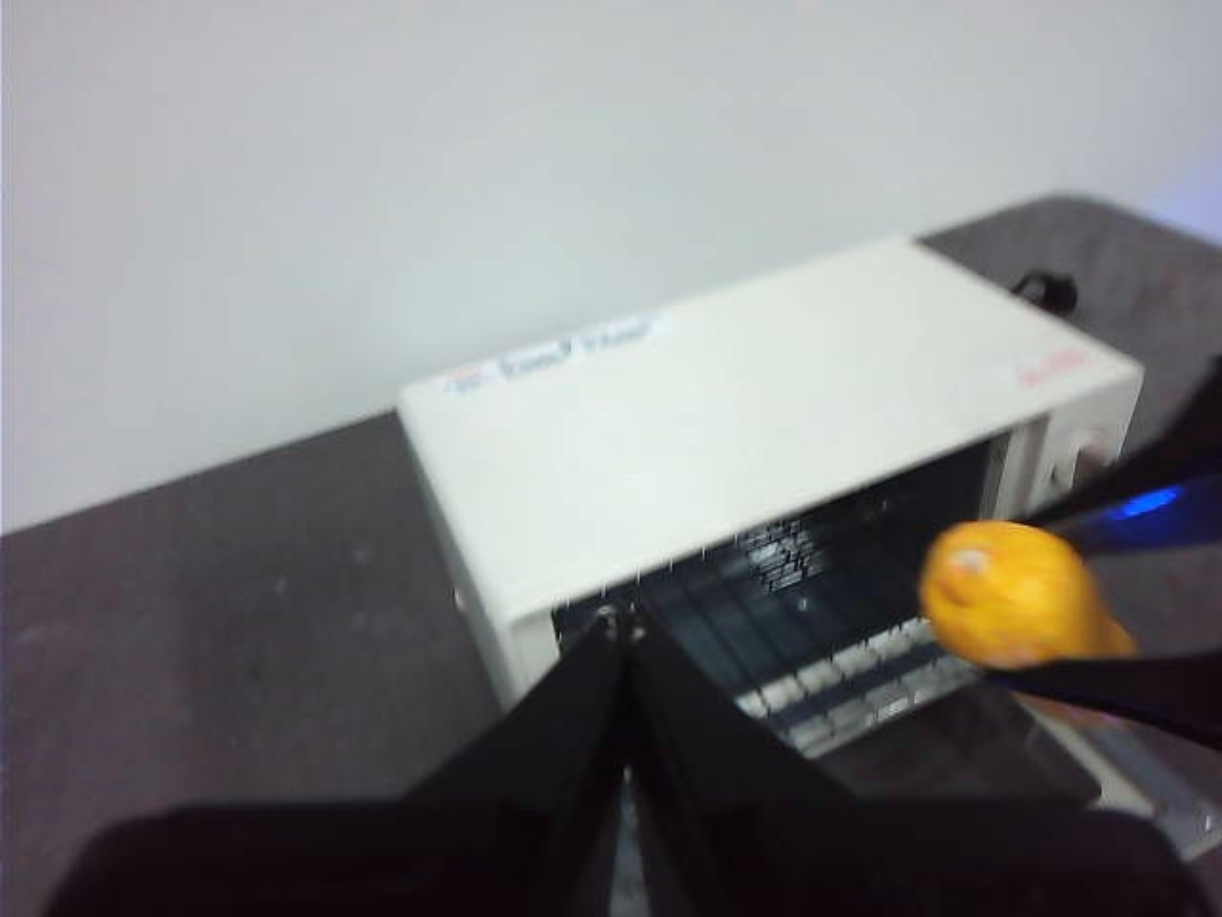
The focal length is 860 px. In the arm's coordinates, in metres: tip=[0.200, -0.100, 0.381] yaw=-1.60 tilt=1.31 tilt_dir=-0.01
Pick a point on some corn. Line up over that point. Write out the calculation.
Corn: at (1011, 595)
Where the gripper would land: below the picture
Error right in the picture ≈ 0.096 m
Error up in the picture ≈ 0.088 m
Picture right, in the arm's axes = (cos(yaw), sin(yaw)) = (cos(-1.60), sin(-1.60)) = (-0.029, -1.000)
Picture up, in the arm's axes = (-sin(yaw), cos(yaw)) = (1.000, -0.029)
Move = error right × picture right + error up × picture up = 0.096 × (-0.029, -1.000) + 0.088 × (1.000, -0.029) = (0.085, -0.099) m
Goal = tip + move = (0.200, -0.100) + (0.085, -0.099) = (0.285, -0.199) m
Length of the move = √(0.085² + (-0.099)²) = 0.130 m
Lined up before the move (within 0.02 m)? 0.130 ≥ 0.02, so no
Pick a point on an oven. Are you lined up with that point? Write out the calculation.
Oven: at (762, 402)
Where the gripper would land: below the picture
Error right in the picture ≈ 0.058 m
Error up in the picture ≈ 0.309 m
Picture right, in the arm's axes = (cos(yaw), sin(yaw)) = (cos(-1.60), sin(-1.60)) = (-0.029, -1.000)
Picture up, in the arm's axes = (-sin(yaw), cos(yaw)) = (1.000, -0.029)
Move = error right × picture right + error up × picture up = 0.058 × (-0.029, -1.000) + 0.309 × (1.000, -0.029) = (0.307, -0.067) m
Goal = tip + move = (0.200, -0.100) + (0.307, -0.067) = (0.507, -0.167) m
Length of the move = √(0.307² + (-0.067)²) = 0.314 m
Lined up (within 0.02 m)? 0.314 ≥ 0.02, so no
